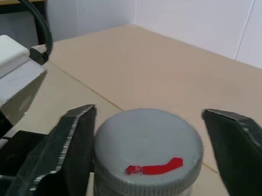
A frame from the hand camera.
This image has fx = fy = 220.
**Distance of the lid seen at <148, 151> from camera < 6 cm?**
no

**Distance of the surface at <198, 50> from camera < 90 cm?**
yes

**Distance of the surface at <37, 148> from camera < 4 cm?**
no

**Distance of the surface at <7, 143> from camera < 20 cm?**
yes

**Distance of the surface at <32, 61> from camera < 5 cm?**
no

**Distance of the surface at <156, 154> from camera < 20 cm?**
yes

